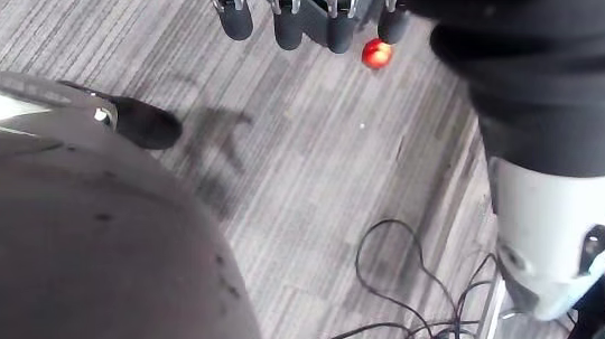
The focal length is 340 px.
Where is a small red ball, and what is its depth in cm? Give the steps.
Location: (377, 55)
Edges: (364, 48), (390, 61)
Apparent size = sqrt((390 - 364)**2 + (61 - 48)**2) = 29 px
Physical size ~ 6.0 cm
Depth = focal length * physical size / apparent size = 340 * 6.0 / 29 = 70.3 cm
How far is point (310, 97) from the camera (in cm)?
68.1
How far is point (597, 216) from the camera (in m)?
0.08
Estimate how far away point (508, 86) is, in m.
0.07
